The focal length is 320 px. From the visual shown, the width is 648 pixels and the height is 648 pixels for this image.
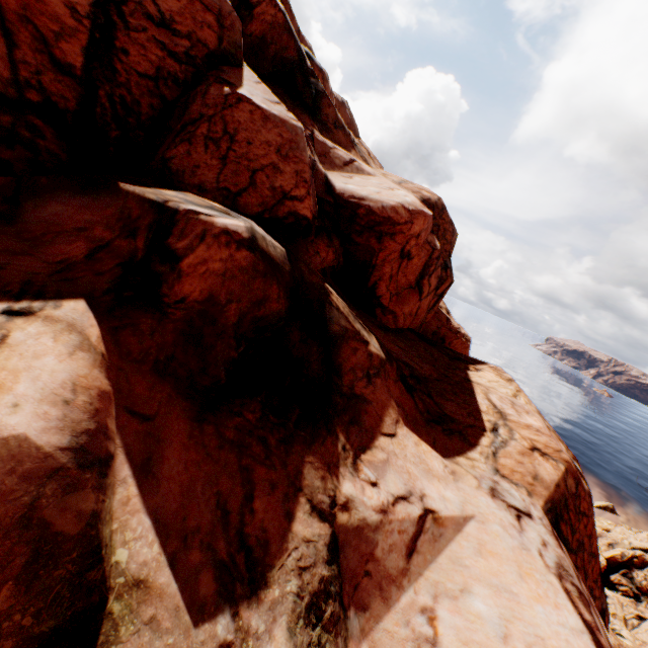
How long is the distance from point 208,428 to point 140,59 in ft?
37.0

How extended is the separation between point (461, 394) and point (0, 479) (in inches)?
513

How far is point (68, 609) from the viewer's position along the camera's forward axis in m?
3.57

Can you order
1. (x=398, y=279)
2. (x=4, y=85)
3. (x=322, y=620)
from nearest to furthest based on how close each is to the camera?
(x=322, y=620), (x=4, y=85), (x=398, y=279)

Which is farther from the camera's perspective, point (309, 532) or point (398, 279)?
point (398, 279)

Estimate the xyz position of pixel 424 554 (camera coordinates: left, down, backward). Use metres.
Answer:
(-2.31, 5.27, -7.42)

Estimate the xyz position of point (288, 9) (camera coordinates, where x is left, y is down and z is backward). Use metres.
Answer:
(2.33, -20.42, -21.05)

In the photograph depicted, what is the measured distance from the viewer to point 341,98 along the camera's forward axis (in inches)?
1193

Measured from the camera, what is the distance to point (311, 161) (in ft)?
43.1

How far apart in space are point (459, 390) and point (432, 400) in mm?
1794

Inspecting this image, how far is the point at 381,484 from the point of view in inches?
312

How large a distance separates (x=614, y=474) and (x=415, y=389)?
69.2 metres

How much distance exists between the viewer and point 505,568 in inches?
295

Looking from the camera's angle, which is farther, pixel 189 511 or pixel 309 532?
pixel 309 532

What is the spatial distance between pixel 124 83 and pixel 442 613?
1616 cm

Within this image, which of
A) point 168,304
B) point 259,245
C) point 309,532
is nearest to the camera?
point 309,532

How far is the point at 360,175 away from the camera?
53.6ft

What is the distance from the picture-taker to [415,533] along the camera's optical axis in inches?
296

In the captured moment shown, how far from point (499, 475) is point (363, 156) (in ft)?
61.4

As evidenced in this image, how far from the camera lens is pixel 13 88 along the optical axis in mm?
8609

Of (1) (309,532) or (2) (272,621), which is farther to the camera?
(1) (309,532)

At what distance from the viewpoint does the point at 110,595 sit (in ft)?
12.8

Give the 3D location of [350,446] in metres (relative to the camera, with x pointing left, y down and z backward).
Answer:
(-0.70, 3.17, -8.42)
